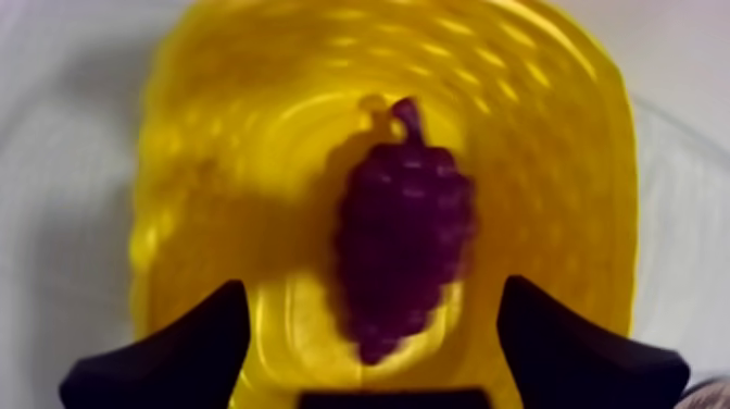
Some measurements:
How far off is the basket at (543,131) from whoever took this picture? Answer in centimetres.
19.6 centimetres
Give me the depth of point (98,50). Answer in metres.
0.230 metres
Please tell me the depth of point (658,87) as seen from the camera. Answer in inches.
11.3 inches
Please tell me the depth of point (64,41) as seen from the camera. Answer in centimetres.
22.6 centimetres
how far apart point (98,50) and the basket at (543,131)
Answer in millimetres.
282 millimetres
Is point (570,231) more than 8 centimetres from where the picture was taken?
yep
